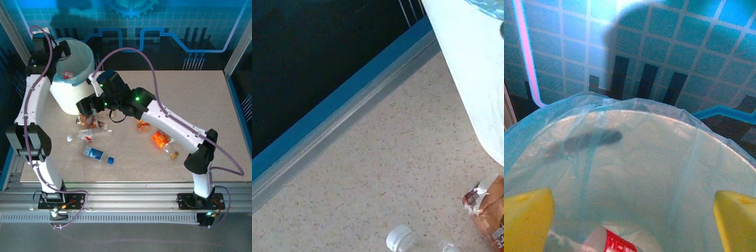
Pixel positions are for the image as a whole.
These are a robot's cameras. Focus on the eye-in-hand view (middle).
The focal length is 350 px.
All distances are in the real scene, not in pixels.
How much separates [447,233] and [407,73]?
29.4cm

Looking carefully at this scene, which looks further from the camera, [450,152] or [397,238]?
[450,152]

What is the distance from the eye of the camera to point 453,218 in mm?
424

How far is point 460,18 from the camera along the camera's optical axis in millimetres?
225

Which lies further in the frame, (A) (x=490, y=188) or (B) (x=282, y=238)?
(B) (x=282, y=238)

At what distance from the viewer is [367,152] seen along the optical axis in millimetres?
531

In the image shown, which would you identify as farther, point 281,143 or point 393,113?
point 281,143

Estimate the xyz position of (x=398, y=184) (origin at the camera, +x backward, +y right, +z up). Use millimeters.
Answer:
(-480, 28, -81)

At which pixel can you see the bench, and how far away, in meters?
(373, 162), 0.516 meters

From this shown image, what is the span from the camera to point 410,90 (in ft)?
1.861

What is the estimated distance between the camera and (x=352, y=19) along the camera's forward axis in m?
0.593

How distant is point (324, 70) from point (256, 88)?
112 millimetres

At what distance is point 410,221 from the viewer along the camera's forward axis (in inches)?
17.45

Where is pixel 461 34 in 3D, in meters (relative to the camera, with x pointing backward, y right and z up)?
(-0.243, 0.059, 0.065)

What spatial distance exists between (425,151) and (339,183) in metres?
0.133

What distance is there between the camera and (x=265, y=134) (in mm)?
619

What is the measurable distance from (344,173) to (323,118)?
5.54 inches

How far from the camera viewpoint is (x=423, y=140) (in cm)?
50.5
